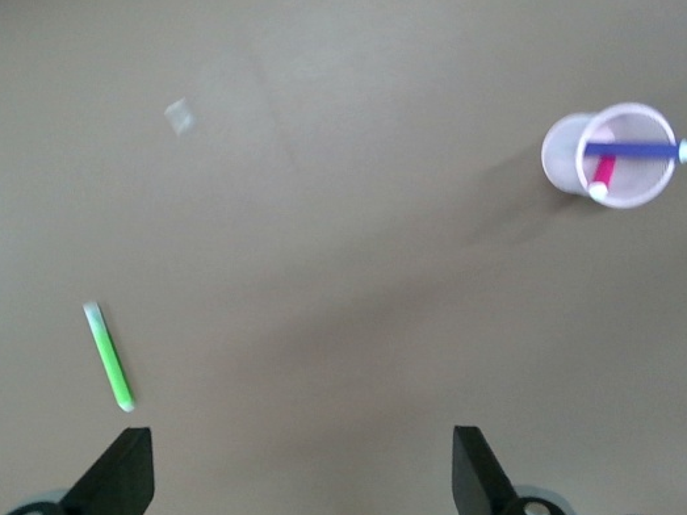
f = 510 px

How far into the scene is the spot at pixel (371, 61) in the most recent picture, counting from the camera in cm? about 51.2 cm
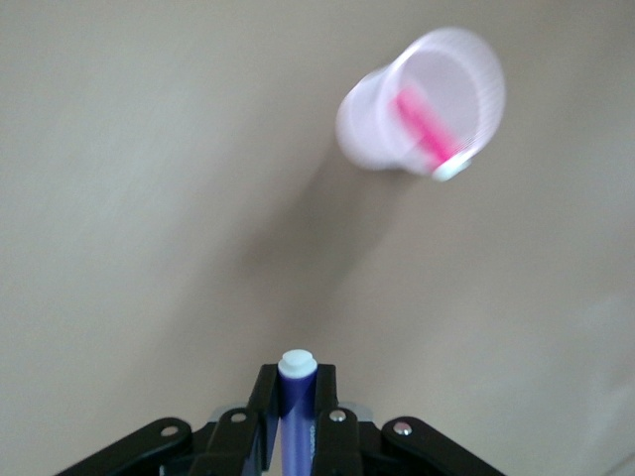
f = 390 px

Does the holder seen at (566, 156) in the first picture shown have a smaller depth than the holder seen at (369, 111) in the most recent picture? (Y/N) N
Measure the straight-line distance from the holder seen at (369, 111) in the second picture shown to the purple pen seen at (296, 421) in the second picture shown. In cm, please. about 21.3 cm
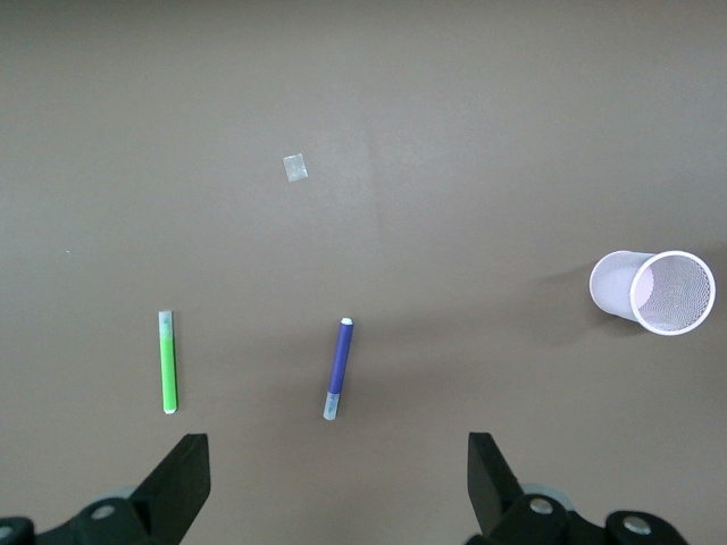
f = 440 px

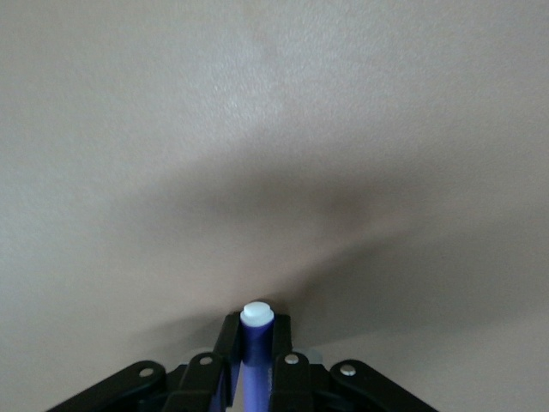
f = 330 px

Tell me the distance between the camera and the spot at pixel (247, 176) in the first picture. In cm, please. about 54.1 cm
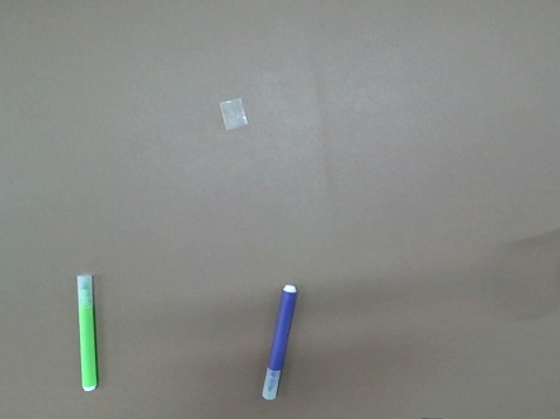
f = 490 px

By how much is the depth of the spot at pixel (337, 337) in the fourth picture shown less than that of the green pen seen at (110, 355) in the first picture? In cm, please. 44.1 cm
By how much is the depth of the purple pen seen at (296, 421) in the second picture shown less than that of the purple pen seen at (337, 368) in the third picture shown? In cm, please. 39.8 cm
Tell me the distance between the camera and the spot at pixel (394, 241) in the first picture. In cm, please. about 55.8 cm
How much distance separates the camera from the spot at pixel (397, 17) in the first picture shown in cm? about 50.2 cm
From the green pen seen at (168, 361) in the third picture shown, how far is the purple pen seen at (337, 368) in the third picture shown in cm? about 20.9 cm
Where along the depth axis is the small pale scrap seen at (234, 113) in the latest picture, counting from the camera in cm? about 52.4 cm
